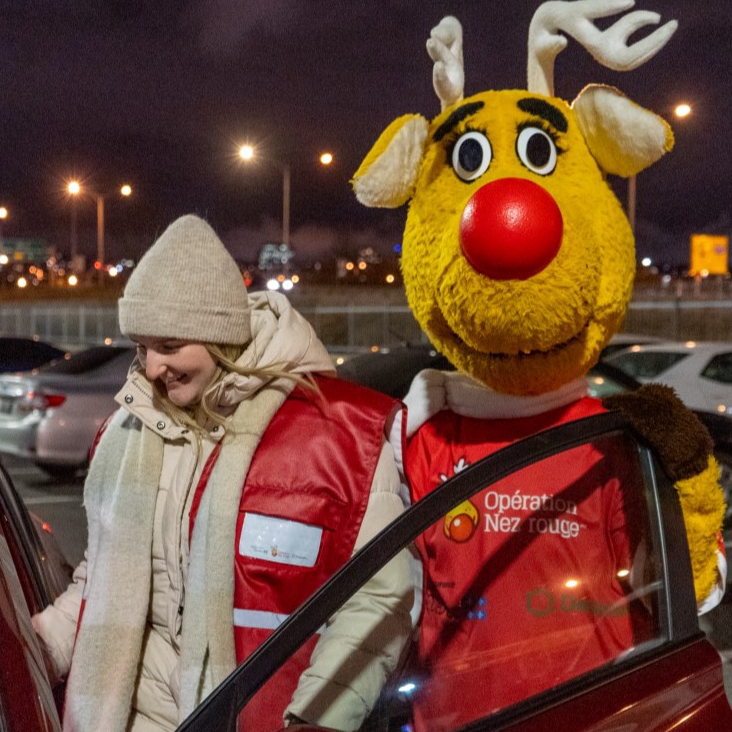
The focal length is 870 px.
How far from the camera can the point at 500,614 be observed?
6.14 ft

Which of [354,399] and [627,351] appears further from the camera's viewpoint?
[627,351]

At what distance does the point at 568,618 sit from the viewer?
1.87 meters

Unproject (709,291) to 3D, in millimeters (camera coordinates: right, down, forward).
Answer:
(13763, -2984, 34825)

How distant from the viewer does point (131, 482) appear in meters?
1.85

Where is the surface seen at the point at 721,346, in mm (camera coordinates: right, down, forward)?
(3602, -197, 8802)

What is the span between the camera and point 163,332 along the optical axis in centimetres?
190

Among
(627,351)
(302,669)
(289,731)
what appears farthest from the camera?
(627,351)

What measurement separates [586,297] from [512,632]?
2.55ft

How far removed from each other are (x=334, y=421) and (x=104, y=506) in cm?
53

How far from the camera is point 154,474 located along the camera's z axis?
1.87 metres

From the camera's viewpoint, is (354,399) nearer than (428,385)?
Yes

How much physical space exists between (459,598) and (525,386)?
0.54m

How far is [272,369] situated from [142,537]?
45 cm

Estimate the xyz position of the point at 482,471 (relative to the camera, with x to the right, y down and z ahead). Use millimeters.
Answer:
(202, 183, 1506)

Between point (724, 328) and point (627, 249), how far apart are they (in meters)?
21.4

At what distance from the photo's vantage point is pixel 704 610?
2026 mm

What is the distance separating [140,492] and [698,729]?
1232 millimetres

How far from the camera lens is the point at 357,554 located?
4.37 ft

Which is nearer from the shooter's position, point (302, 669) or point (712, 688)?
point (302, 669)

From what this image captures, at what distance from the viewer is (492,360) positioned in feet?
6.97

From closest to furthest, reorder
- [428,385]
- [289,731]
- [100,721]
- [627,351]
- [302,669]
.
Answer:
1. [289,731]
2. [302,669]
3. [100,721]
4. [428,385]
5. [627,351]

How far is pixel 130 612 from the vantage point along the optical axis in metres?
1.80
